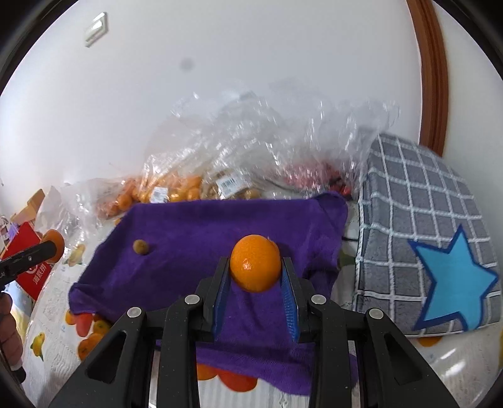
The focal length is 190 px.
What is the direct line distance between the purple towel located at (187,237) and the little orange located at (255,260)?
204 mm.
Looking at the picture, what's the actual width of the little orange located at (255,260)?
29 mm.
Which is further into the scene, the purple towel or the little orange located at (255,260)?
The purple towel.
